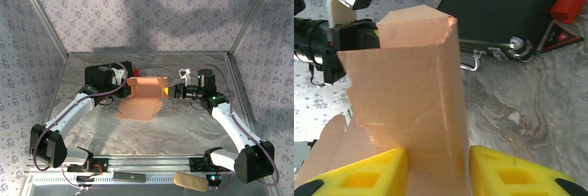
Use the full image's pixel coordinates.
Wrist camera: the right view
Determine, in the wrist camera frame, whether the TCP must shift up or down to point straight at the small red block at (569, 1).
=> up
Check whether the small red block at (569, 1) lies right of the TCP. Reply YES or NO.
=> YES
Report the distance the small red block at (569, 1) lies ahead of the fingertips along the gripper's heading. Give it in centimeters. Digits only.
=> 29.7
